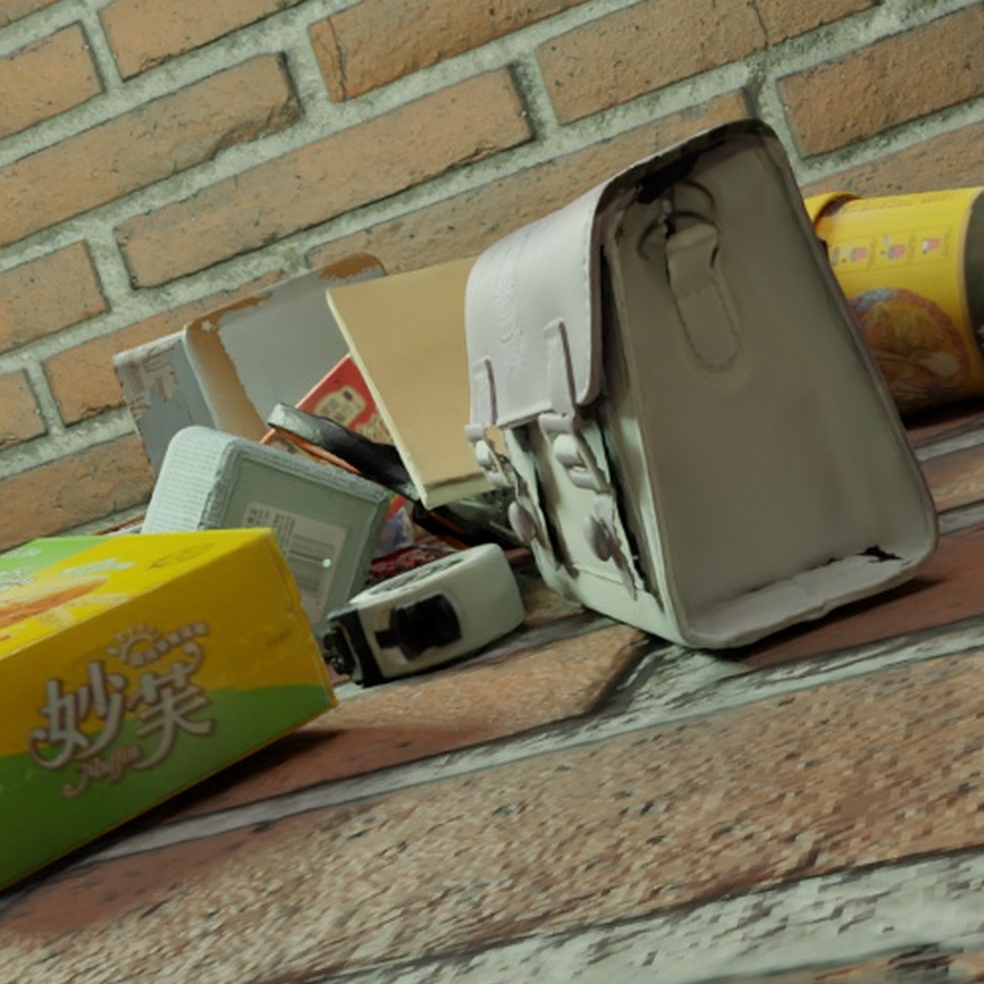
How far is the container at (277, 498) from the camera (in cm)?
81.9
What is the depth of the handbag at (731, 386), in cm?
60.4
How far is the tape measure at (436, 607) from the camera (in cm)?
69.5
